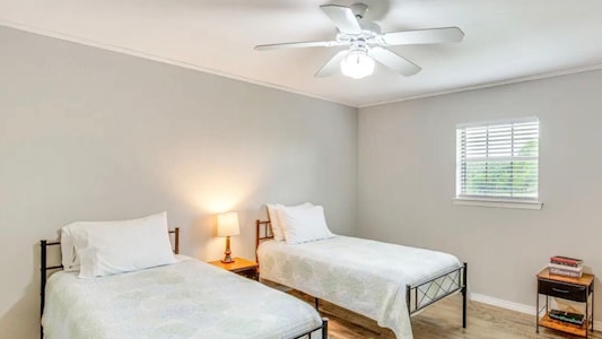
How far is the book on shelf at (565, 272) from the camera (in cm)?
339.9
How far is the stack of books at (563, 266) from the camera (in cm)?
340.4
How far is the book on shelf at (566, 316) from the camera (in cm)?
333.5
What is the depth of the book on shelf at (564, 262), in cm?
342.8
